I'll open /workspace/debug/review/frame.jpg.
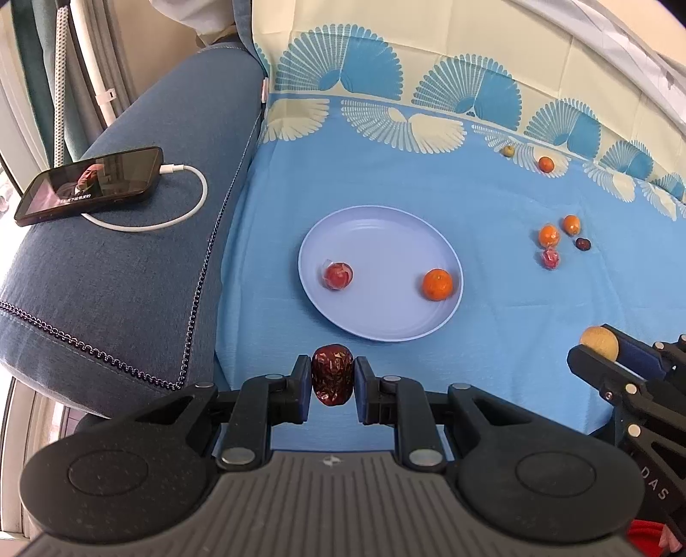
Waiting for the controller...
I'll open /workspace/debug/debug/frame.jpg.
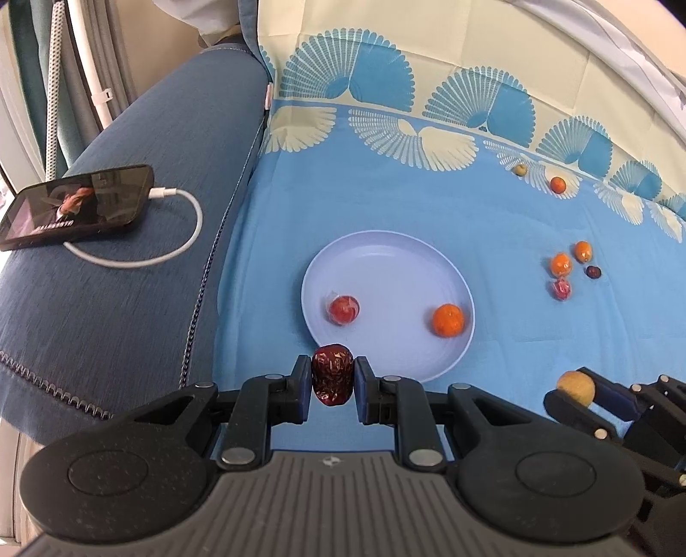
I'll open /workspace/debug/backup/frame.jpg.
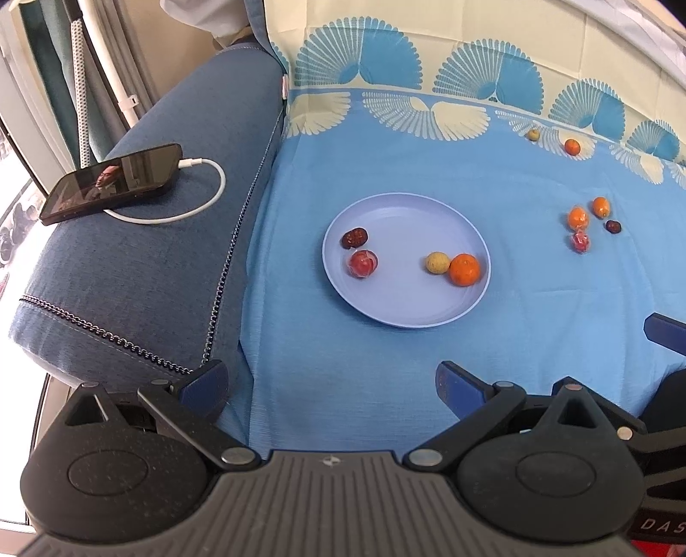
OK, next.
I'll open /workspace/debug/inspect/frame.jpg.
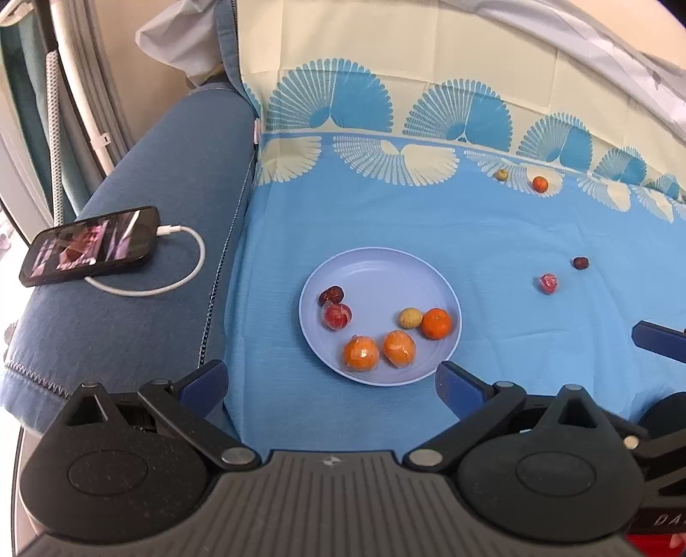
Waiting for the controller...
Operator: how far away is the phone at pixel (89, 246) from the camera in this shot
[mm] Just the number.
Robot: 236
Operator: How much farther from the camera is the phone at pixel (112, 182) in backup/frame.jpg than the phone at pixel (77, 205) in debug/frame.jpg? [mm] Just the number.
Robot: 47
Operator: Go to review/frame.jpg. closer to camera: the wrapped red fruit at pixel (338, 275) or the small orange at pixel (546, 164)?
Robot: wrapped red fruit
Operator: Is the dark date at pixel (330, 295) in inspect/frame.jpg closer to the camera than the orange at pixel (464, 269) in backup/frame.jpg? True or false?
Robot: false
